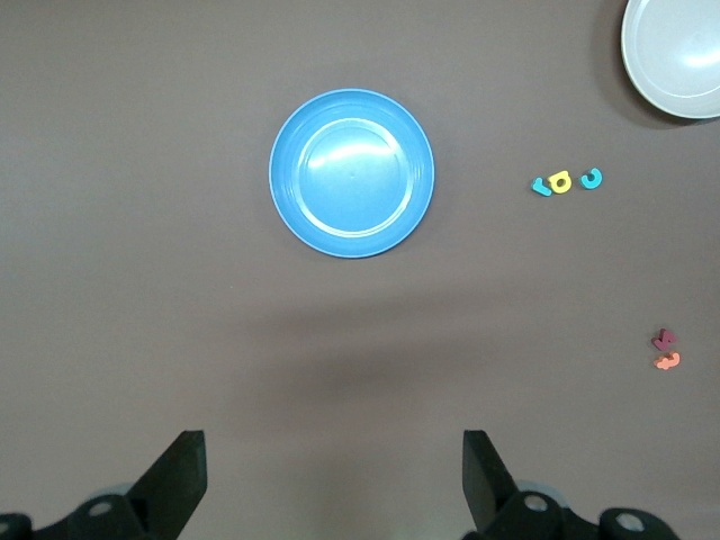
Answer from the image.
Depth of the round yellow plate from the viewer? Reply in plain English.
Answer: There isn't a round yellow plate in this view.
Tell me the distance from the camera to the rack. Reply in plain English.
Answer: I can't see the rack here.
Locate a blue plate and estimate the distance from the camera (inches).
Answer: <351, 173>, 21.2 inches
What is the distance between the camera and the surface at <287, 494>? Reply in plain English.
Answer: Close to 24.2 inches.
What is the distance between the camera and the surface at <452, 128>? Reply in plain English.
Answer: Roughly 21.0 inches from the viewpoint.
